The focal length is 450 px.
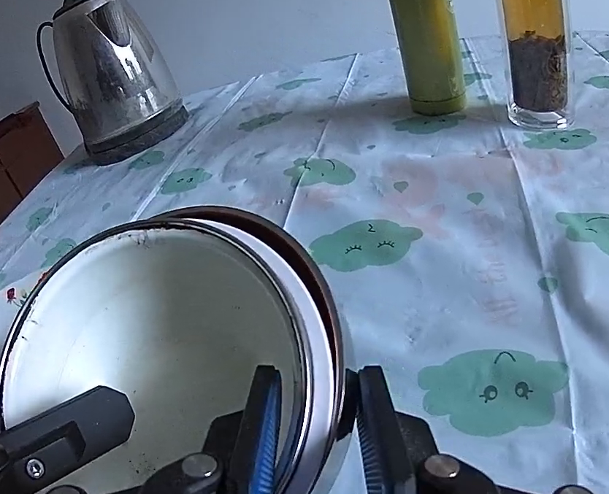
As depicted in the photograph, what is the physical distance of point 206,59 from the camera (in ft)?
5.916

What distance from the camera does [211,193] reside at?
15.85 inches

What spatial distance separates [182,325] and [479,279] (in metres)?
0.160

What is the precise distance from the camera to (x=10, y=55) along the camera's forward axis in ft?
6.337

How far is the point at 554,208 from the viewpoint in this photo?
0.255 m

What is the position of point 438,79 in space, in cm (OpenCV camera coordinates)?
(12.6, -15.9, 39.1)

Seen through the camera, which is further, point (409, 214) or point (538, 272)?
point (409, 214)

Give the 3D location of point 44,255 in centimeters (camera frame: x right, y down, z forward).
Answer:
(-27.7, 0.7, 42.0)

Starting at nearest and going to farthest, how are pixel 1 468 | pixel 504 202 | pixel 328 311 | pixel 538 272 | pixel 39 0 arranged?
pixel 1 468 < pixel 328 311 < pixel 538 272 < pixel 504 202 < pixel 39 0

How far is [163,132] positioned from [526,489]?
1.901 feet

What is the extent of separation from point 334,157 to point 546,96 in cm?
19.5

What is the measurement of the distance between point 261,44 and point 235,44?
0.117 meters

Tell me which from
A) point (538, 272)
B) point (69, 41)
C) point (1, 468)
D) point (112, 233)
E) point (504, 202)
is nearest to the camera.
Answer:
point (1, 468)

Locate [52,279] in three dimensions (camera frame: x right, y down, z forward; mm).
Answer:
(-87, 11, 138)

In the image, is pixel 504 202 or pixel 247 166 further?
pixel 247 166

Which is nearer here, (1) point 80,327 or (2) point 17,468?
(2) point 17,468

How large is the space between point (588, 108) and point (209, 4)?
169.0cm

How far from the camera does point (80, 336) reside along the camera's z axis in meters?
0.147

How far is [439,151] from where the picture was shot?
35.4cm

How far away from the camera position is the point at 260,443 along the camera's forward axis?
86 mm

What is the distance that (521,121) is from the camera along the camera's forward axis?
355 mm

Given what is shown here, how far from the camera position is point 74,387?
14.2cm

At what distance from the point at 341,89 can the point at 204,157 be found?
192 mm
